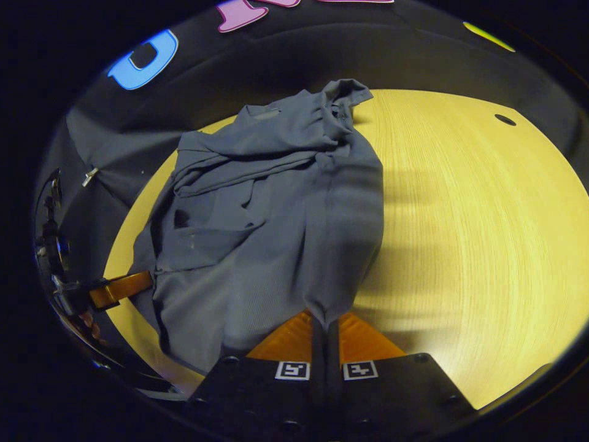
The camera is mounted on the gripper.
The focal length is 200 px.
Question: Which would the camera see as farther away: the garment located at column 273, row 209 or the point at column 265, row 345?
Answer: The garment located at column 273, row 209 is further.

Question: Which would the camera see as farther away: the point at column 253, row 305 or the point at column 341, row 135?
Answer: The point at column 341, row 135 is further.

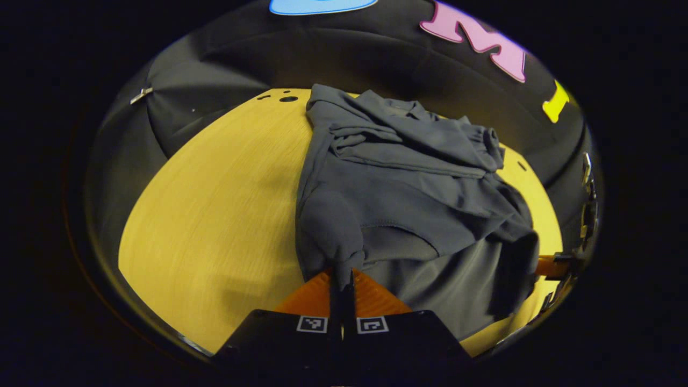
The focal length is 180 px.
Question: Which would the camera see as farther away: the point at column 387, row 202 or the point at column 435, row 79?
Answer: The point at column 435, row 79 is further.

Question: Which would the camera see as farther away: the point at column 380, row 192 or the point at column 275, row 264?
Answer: The point at column 380, row 192 is further.

